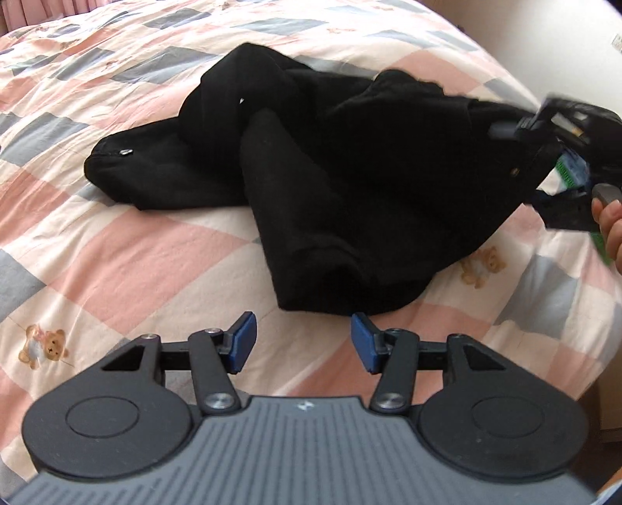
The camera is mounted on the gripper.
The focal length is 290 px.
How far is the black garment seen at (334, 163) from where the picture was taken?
0.288 m.
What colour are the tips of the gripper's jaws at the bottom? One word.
Blue
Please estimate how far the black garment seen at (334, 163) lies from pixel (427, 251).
0.130 m.
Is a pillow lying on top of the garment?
No, nothing like that.
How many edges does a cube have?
Twelve edges
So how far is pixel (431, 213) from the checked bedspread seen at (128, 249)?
0.310 m.
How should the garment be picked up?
Pinch a loose fold or edge of the fabric and lift it gently without snagging the bedding.
